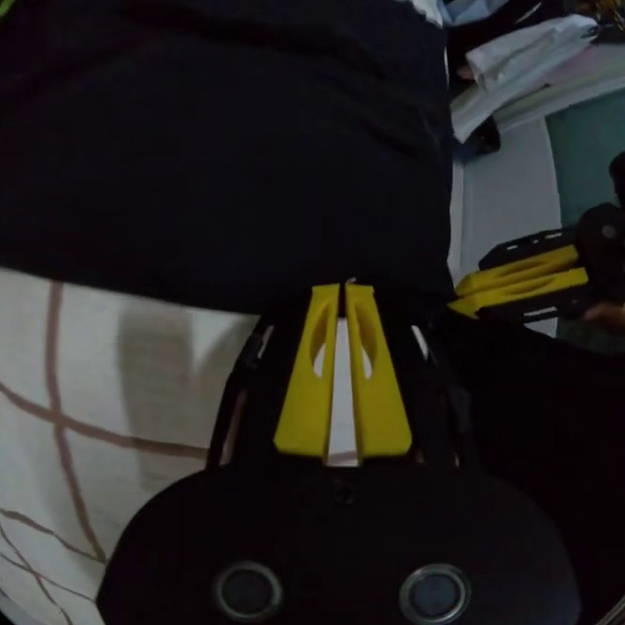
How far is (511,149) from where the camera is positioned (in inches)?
42.61

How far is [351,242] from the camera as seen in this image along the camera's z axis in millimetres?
244

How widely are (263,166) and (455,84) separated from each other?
866mm

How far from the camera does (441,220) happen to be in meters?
0.305

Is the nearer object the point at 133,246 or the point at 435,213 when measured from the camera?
the point at 133,246

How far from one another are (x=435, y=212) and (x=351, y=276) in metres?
0.159

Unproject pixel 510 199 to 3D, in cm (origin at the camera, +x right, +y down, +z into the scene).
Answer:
(112.8, -63.0, 114.0)

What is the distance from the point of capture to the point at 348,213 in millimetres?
238

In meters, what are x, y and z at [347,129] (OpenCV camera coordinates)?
(0.033, -0.185, 0.225)

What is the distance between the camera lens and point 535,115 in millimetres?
883

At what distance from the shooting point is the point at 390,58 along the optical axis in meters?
0.235

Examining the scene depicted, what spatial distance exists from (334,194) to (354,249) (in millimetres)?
56

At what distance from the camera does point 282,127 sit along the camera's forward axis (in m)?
0.200

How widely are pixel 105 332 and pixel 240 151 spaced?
186mm

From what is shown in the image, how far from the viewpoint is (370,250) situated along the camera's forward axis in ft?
0.835

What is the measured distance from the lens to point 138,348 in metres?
0.187

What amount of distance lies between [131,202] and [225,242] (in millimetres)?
86

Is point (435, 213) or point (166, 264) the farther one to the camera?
point (435, 213)

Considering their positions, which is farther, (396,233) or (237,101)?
(396,233)

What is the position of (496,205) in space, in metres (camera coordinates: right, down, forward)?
(1.070, -0.607, 1.213)

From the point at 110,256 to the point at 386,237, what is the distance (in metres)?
0.258
